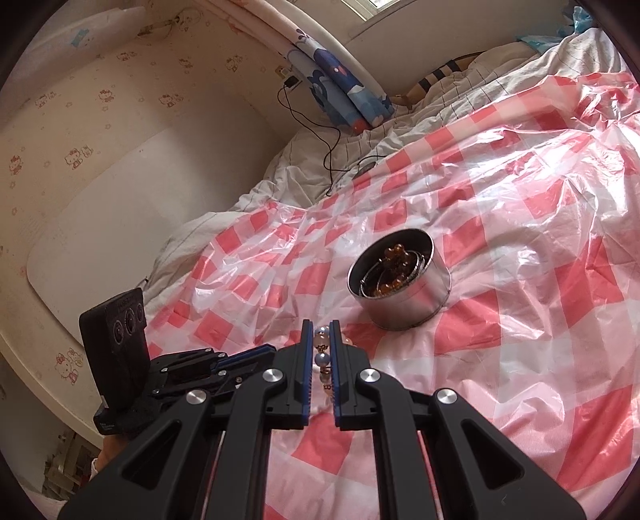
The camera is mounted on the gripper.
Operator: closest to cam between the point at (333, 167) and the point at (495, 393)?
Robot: the point at (495, 393)
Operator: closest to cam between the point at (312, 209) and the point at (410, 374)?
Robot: the point at (410, 374)
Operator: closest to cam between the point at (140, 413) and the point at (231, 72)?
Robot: the point at (140, 413)
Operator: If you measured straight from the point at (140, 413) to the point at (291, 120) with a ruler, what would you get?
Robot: ~129.7 centimetres
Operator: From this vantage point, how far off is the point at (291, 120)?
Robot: ~108.6 centimetres
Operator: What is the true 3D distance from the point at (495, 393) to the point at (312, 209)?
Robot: ~65.7 centimetres
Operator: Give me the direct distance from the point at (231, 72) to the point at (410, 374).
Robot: ~151.8 centimetres
